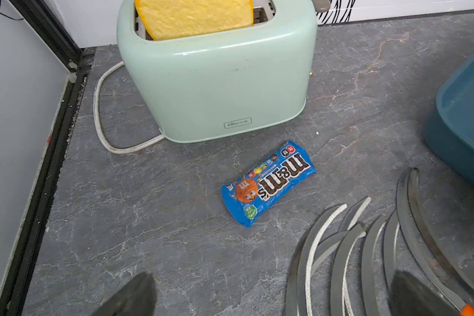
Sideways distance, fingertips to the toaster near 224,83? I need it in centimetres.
Roughly 5.3 cm left.

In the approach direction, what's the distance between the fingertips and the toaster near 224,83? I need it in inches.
8.7 in from the fingertips.

